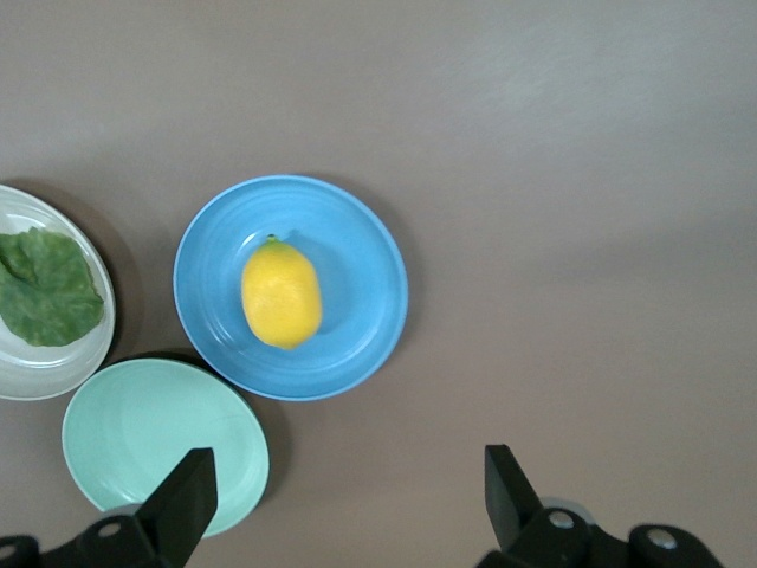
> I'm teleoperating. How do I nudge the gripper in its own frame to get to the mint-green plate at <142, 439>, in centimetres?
The TCP reaches the mint-green plate at <142, 439> after a tool-frame translation of 21.8cm to the left, 12.0cm down and 26.5cm forward.
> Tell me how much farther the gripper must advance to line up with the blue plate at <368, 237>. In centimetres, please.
About 22.1cm along the axis.
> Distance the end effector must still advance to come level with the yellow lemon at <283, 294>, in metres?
About 0.181m along the axis.
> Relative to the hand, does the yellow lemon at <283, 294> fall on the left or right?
Left, I think.
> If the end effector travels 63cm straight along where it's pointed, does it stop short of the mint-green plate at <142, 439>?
no
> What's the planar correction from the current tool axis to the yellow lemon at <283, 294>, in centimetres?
Aligning the claw with the yellow lemon at <283, 294> in the gripper frame takes 6.0cm to the left and 3.3cm up.
